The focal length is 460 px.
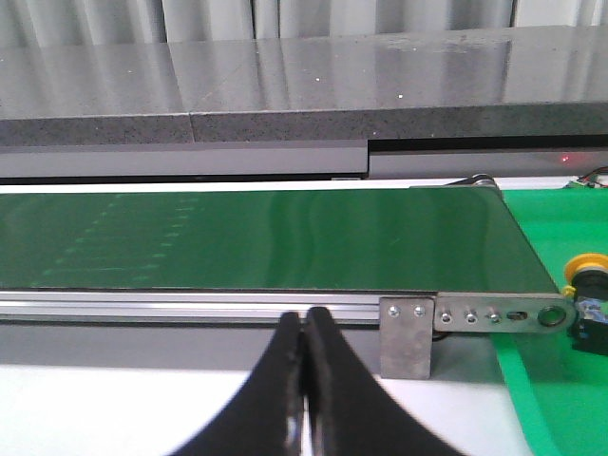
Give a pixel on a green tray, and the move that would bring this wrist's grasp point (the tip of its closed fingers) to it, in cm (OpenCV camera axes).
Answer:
(556, 400), offset (15.3, 8.1, 17.3)

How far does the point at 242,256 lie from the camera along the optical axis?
338 mm

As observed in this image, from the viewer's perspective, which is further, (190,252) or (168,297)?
(190,252)

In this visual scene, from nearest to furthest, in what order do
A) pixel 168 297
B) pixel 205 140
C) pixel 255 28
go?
1. pixel 168 297
2. pixel 205 140
3. pixel 255 28

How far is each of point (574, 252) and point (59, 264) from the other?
0.43 meters

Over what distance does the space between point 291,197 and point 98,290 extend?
174 mm

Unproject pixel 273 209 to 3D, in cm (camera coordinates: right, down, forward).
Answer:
(-2.9, -0.7, 39.6)

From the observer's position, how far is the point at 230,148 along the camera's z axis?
1.964ft

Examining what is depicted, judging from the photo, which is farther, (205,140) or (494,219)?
(205,140)

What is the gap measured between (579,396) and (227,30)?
94.0 cm

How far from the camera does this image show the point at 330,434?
67 millimetres

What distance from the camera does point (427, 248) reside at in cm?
33.0

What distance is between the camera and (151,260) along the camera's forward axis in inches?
13.38

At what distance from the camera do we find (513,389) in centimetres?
27.0

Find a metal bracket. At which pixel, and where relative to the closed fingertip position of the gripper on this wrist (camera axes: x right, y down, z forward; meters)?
(408, 334), offset (0.064, 0.043, 0.181)

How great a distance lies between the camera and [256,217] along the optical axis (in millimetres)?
386

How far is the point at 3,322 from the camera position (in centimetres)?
39.3

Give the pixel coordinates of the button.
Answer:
[586, 288]

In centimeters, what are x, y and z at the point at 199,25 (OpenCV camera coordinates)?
(-23.4, -41.5, 100.8)

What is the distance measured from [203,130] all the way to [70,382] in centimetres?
33.5
